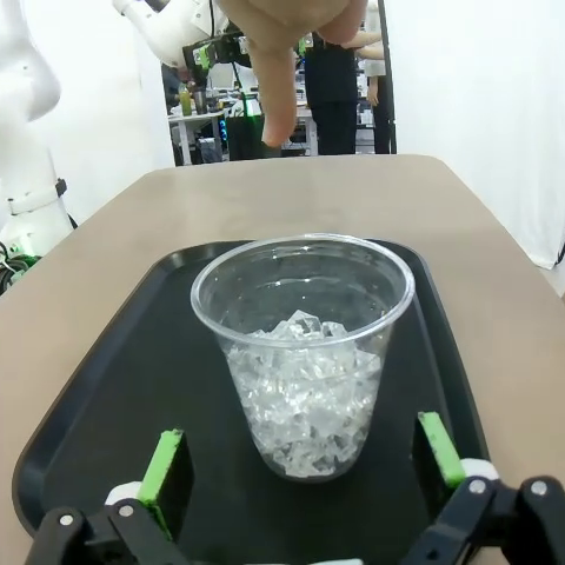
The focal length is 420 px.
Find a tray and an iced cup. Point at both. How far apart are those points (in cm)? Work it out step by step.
Tray: at (153, 376), depth ≈ 29.5 cm
Iced cup: at (303, 311), depth ≈ 22.3 cm
Gap across the image ≈ 11.2 cm
Depth gap = 29.5 − 22.3 = 7.2 cm
Straight-line distance = √(gap across the image² + depth gap²) = √(11.2² + 7.2²) = 13.3 cm
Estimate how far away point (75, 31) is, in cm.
133.0
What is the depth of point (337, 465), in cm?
20.1
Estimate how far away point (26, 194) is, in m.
0.64
